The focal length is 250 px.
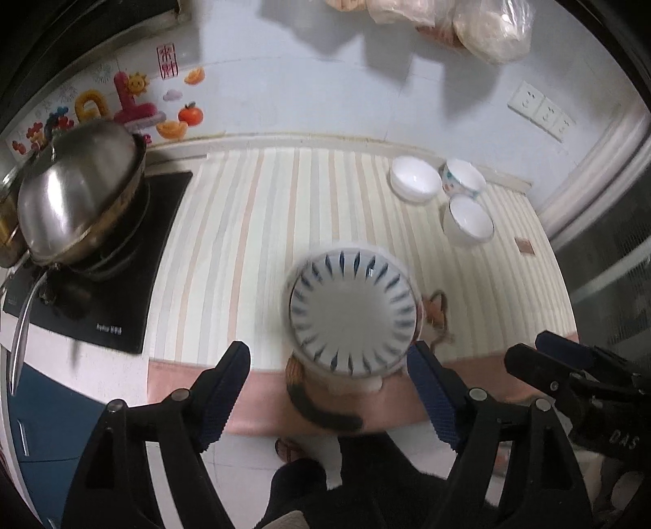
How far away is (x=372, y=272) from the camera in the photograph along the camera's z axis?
381 mm

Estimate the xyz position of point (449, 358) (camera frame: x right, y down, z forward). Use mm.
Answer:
(206, 139, 360)

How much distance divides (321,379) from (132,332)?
0.306 meters

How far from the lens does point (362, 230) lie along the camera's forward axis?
0.449 meters

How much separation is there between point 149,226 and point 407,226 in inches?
20.13

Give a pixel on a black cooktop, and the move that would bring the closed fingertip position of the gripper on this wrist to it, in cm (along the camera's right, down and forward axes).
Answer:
(121, 309), offset (-34.1, 2.3, 17.9)

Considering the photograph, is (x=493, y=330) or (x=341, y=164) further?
(x=341, y=164)

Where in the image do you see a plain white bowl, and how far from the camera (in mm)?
[414,179], 484 mm

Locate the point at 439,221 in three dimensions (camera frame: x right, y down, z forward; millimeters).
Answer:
(249, -115, 493)

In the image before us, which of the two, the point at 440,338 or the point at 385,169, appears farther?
the point at 385,169

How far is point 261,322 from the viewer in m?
0.347

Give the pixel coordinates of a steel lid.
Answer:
[77,195]

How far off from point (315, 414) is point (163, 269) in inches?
13.13

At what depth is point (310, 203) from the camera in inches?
18.15

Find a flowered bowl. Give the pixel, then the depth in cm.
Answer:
[464,179], 50.4 cm

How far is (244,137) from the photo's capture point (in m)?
0.483

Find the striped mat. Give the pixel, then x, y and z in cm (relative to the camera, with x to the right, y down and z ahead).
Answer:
(265, 227), at (-10.7, -8.3, 42.3)

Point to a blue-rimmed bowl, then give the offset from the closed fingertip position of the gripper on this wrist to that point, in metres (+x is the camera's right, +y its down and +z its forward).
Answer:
(469, 219), offset (0.314, -0.154, 0.336)

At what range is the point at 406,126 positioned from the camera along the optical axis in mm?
482

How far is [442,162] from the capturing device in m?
0.565

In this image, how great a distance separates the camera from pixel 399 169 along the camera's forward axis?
0.483 metres

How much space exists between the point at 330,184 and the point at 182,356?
41.9cm

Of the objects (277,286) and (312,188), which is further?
(312,188)
